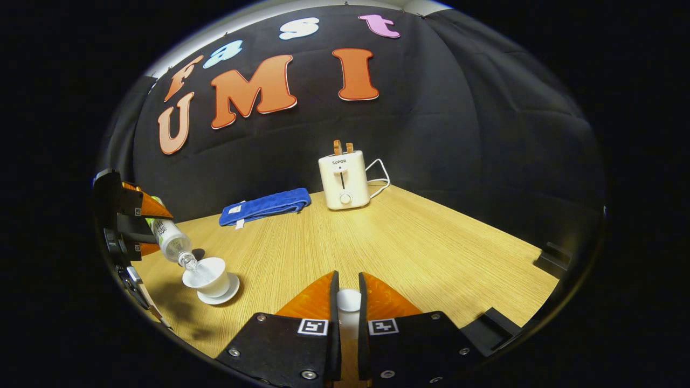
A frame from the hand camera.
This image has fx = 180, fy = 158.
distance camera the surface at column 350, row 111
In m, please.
0.597 m
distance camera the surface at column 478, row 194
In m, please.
0.593 m
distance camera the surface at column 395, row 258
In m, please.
0.232 m
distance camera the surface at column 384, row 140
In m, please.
0.669 m
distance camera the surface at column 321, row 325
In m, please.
0.063 m
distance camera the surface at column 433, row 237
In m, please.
0.261 m
